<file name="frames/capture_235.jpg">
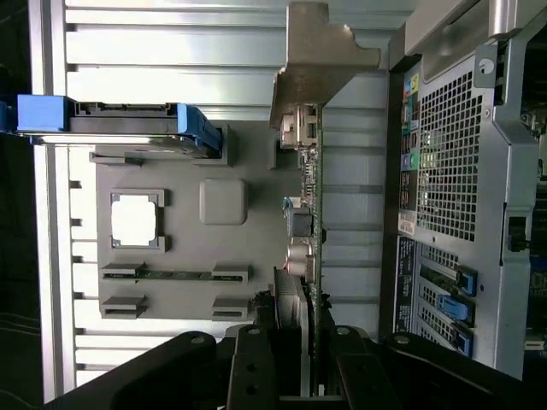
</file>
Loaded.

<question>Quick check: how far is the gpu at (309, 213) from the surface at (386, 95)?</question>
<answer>Somewhere around 253 millimeters.</answer>
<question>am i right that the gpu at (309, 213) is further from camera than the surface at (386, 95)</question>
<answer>no</answer>
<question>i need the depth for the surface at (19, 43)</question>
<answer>Roughly 1173 millimeters.</answer>
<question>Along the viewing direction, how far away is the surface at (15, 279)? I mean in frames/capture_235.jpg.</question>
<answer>The surface at (15, 279) sits about 1235 millimeters away.</answer>
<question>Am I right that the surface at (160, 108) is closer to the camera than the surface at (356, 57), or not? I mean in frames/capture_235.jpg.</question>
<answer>no</answer>
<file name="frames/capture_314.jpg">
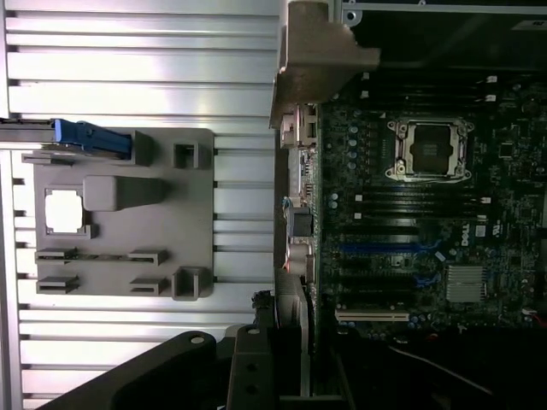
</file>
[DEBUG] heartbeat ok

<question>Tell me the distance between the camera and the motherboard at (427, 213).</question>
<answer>Roughly 395 millimeters from the viewpoint.</answer>
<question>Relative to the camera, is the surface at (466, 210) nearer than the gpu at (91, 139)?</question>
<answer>no</answer>
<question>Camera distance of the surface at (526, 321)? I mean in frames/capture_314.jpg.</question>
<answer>407 millimeters from the camera.</answer>
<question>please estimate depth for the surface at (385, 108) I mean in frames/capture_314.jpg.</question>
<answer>Depth: 385 millimeters.</answer>
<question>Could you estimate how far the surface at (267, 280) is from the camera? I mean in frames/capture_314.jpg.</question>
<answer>420 millimeters from the camera.</answer>
